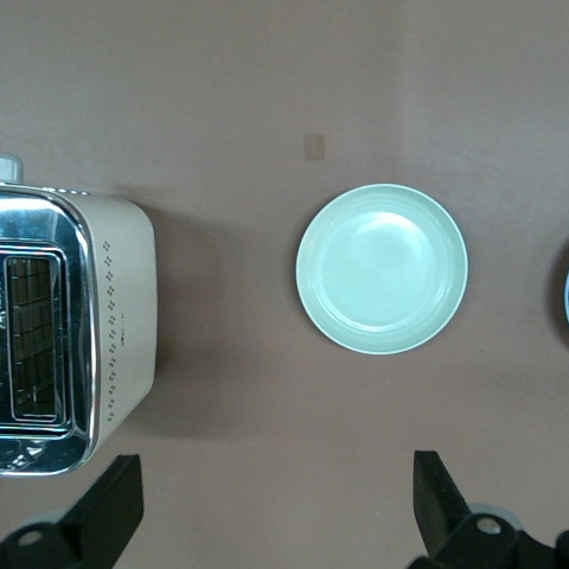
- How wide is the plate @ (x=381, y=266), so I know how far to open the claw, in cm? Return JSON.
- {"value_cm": 20.0}
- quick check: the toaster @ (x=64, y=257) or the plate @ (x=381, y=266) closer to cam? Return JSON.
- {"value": "toaster"}
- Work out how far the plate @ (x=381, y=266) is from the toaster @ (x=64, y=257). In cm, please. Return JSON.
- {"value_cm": 33.5}
